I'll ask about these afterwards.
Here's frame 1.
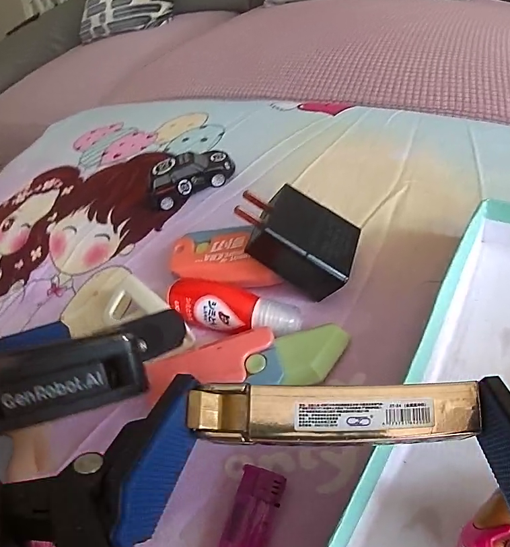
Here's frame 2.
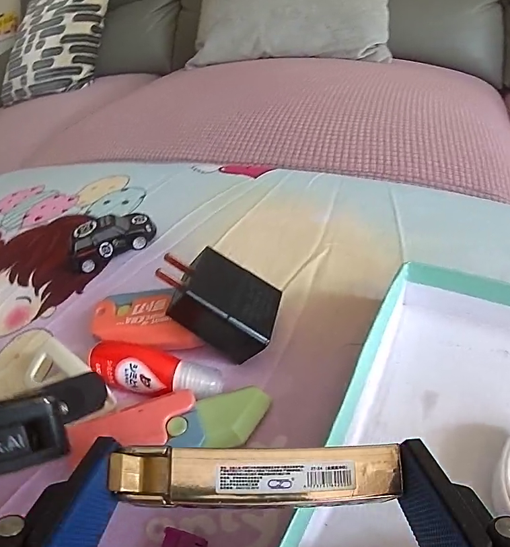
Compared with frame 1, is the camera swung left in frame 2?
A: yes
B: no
B: no

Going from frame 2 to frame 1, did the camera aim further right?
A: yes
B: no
B: no

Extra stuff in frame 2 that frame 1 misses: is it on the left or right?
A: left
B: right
B: right

